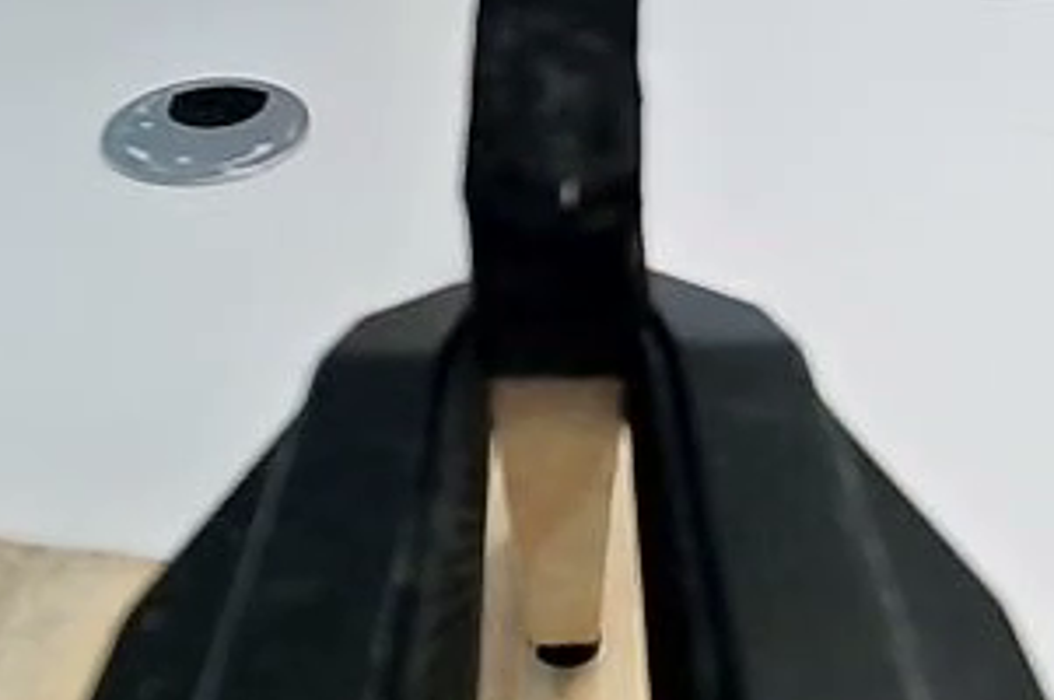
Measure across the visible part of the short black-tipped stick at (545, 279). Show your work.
Real size ≈ 1.3 cm
Opposite edges: (475, 280), (643, 278)
Apparent size = sqrt((643 - 475)^2 + (280 - 278)^2) = 168 px
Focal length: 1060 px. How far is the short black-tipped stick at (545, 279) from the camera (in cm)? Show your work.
Distance = focal length * real size / apparent size = 1060 * 1.3 / 168 = 8.2 cm
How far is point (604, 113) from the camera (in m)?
0.081
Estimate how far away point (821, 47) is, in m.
0.364
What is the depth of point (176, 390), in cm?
22.7
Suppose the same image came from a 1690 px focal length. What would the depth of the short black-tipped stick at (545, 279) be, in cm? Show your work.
Distance = focal length * real size / apparent size = 1690 * 1.3 / 168 = 13.1 cm
